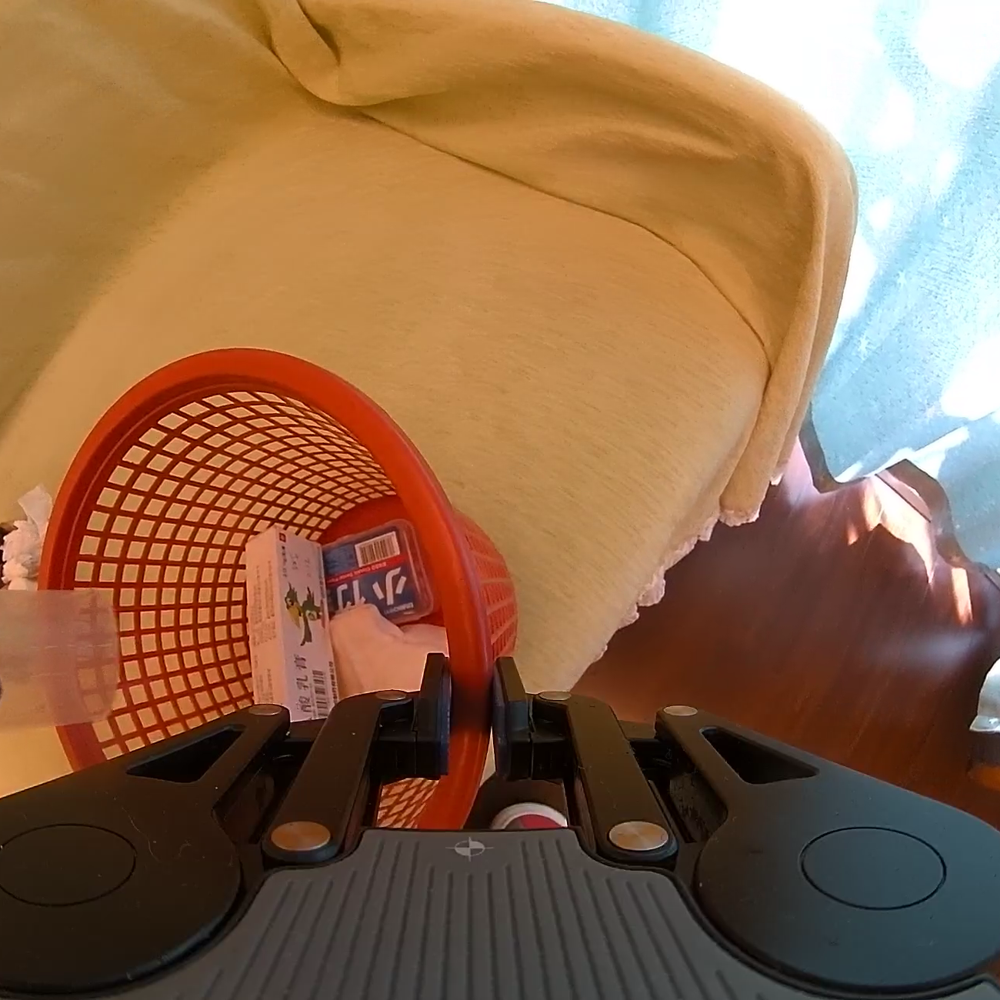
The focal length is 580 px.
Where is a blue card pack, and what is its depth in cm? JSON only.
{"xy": [380, 574], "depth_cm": 31.0}
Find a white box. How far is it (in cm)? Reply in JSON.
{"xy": [288, 624], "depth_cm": 25.7}
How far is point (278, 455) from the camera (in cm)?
22.5
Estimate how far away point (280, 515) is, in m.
0.27
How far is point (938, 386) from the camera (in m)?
0.41
